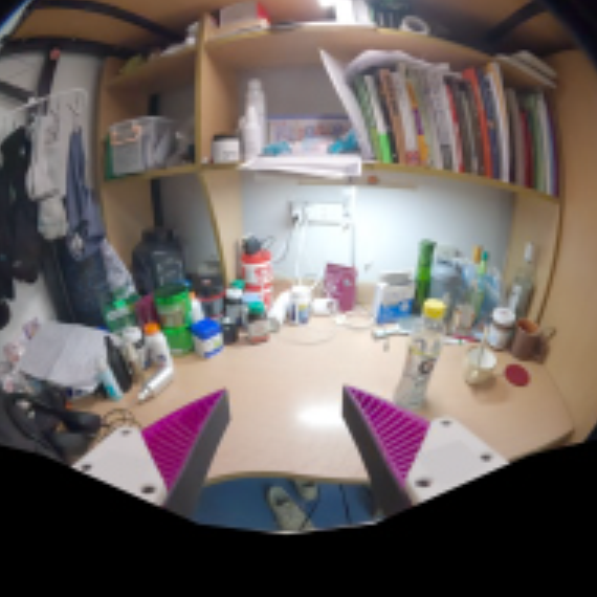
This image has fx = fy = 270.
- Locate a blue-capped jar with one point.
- (208, 334)
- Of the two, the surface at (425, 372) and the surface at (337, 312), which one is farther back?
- The surface at (337, 312)
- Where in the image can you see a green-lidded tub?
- (177, 315)
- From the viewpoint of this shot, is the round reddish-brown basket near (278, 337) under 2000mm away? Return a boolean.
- Not in frame
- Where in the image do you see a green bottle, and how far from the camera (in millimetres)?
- (422, 271), 800mm
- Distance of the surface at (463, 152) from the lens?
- 520mm
